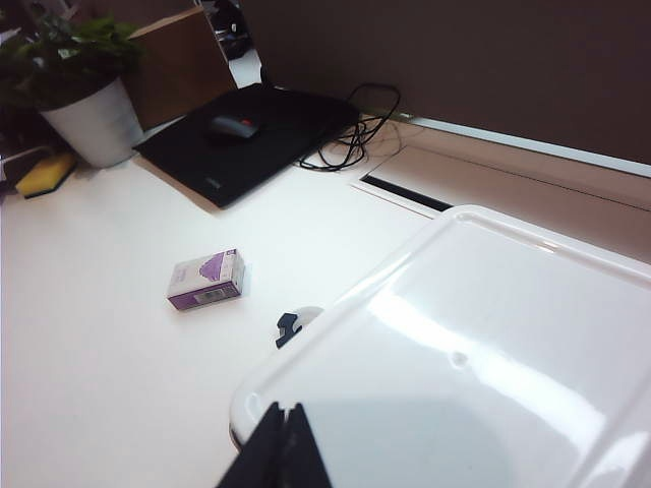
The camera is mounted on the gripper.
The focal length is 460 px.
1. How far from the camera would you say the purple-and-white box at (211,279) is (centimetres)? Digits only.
50
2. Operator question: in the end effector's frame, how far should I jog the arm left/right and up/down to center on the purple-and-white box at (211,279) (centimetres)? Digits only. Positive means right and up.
-13, -21
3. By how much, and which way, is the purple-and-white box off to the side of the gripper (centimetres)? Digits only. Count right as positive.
-13
